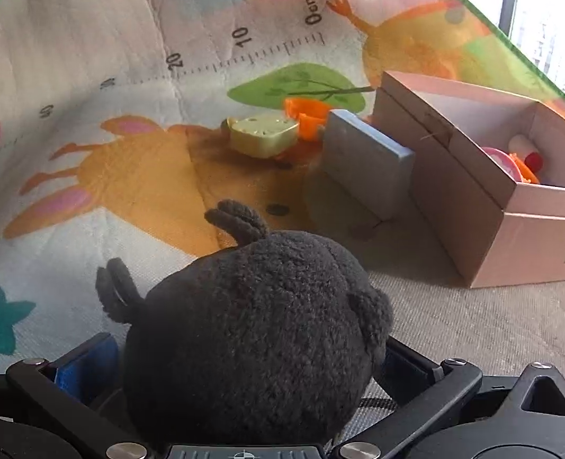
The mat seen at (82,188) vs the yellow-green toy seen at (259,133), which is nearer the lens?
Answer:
The mat.
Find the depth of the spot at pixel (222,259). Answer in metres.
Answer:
0.109 m.
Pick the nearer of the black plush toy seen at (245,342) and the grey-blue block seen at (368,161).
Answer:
The black plush toy.
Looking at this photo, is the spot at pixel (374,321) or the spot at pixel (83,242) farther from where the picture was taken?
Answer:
The spot at pixel (83,242).
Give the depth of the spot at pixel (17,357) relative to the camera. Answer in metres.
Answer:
0.131 m.
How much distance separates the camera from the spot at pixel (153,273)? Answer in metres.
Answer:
0.187 m.
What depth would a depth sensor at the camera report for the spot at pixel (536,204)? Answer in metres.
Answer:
0.176 m.
